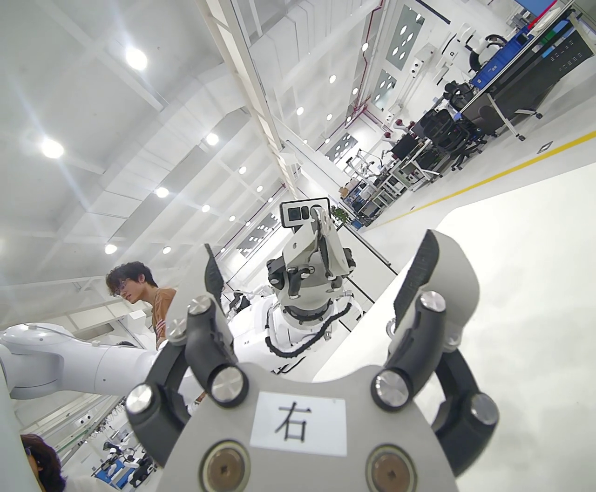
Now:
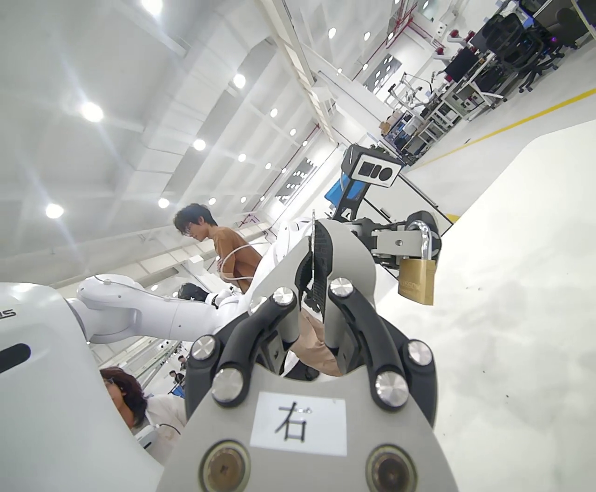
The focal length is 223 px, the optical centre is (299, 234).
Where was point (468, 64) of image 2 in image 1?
[410, 146]
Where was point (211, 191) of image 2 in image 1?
[166, 240]
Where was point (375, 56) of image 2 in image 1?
[336, 133]
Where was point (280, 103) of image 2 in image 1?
[249, 162]
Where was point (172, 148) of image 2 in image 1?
[131, 193]
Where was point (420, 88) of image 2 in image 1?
[372, 162]
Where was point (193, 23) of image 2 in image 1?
[173, 84]
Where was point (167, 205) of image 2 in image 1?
[114, 251]
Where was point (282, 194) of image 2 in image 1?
[244, 247]
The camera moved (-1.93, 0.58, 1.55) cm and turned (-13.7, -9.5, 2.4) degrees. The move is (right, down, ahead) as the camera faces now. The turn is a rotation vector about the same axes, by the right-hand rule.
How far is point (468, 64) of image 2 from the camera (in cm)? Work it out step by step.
Same point in image 1: (410, 146)
Lens distortion: too large to triangulate
Estimated depth ≈ 377.8 cm
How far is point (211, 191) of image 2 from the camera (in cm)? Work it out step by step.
Same point in image 1: (166, 240)
Lens distortion: small
Corrected for the turn = (166, 240) rotated by (13.7, 9.5, -2.4) degrees = (209, 192)
Shift in x = 209 - 211 = -2 px, too small to triangulate
Estimated depth ≈ 482.8 cm
